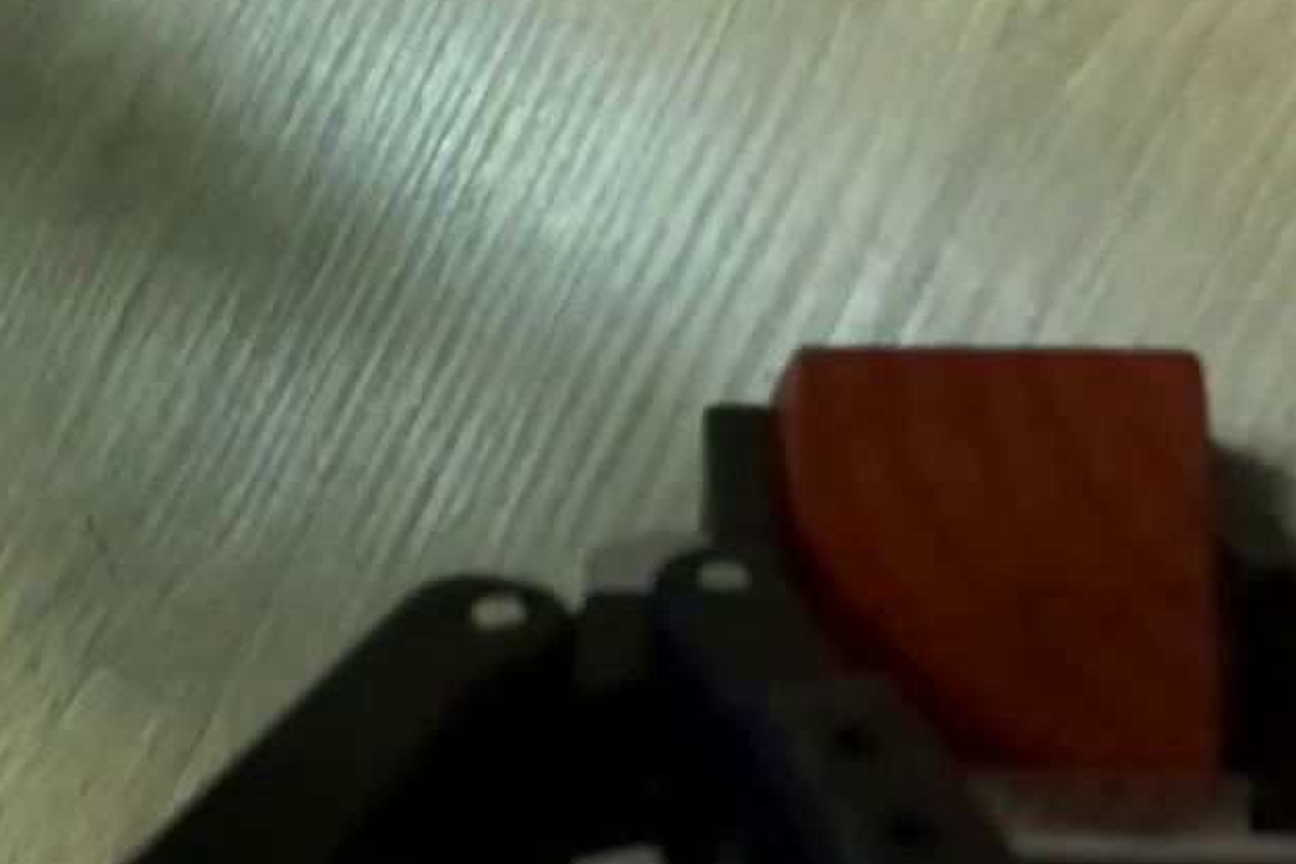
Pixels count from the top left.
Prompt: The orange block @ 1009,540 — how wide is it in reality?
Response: about 38mm

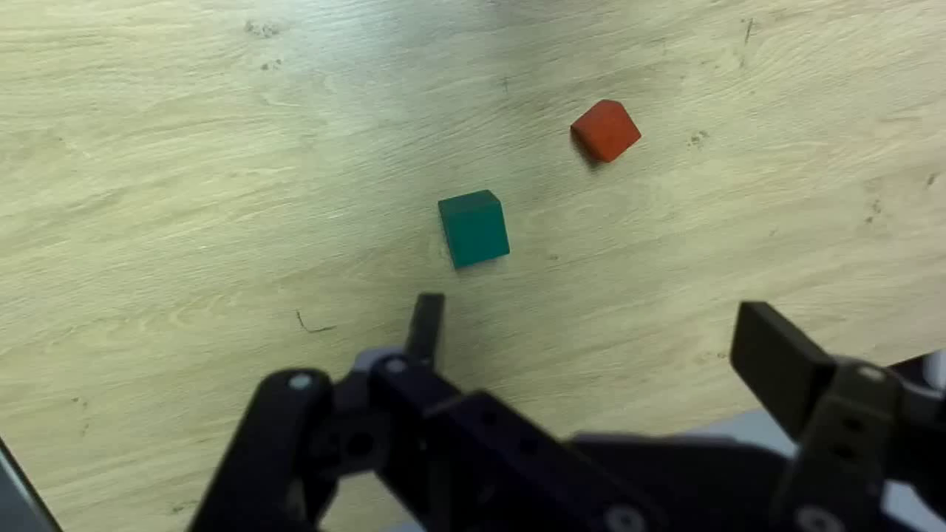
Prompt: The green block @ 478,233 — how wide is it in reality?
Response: about 55mm

